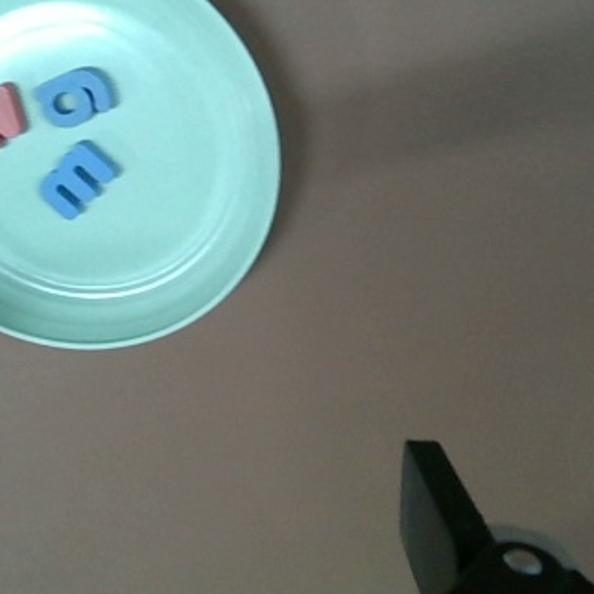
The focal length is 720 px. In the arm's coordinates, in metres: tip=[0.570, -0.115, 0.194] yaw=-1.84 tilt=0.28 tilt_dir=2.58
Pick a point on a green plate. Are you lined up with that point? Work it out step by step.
Green plate: pixel (242, 152)
Where the gripper would land: (247, 201)
Gap right in the picture ≈ -0.002 m
Gap up in the picture ≈ 0.022 m
Picture right, in the arm's axes = (cos(yaw), sin(yaw)) = (cos(-1.84), sin(-1.84)) = (-0.266, -0.964)
Picture up, in the arm's axes = (-sin(yaw), cos(yaw)) = (0.964, -0.266)
Move = gap right × picture right + gap up × picture up = -0.002 × (-0.266, -0.964) + 0.022 × (0.964, -0.266) = (0.022, -0.004) m
New position = tip + move = (0.570, -0.115) + (0.022, -0.004) = (0.592, -0.119) m
Distance to move = √(0.022² + (-0.004)²) = 0.022 m
Lined up (within 0.02 m)? 0.022 ≥ 0.02, so no
